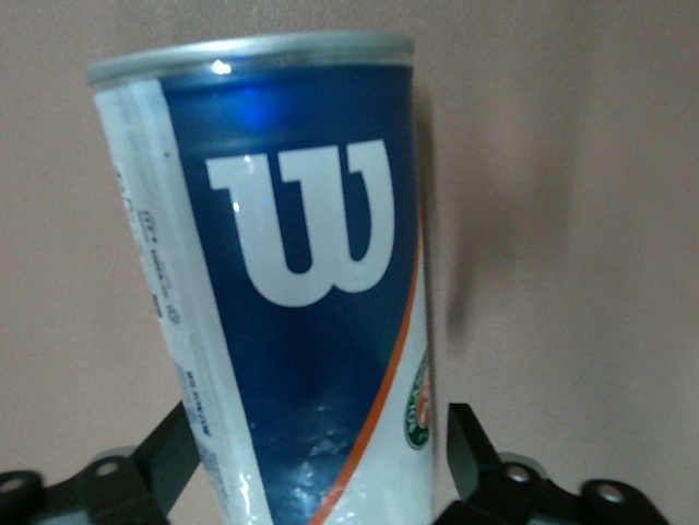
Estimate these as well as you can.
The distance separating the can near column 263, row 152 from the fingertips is 4.8 in.
